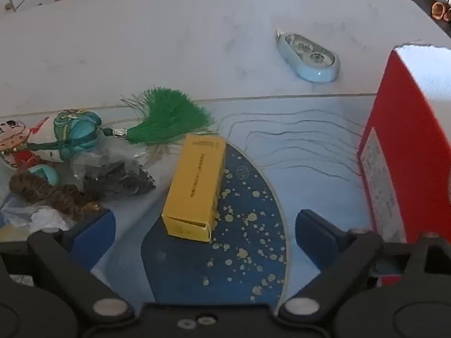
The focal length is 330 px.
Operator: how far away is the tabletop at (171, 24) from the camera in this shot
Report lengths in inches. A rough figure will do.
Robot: 17 in
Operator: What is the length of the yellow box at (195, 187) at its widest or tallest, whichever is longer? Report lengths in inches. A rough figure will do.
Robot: 3 in
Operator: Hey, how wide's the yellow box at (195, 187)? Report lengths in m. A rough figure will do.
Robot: 0.03 m
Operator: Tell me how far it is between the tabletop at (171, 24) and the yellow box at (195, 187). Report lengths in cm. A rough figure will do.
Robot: 28 cm
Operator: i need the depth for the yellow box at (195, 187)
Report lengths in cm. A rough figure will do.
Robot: 22 cm
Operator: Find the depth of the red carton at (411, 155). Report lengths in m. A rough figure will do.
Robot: 0.16 m
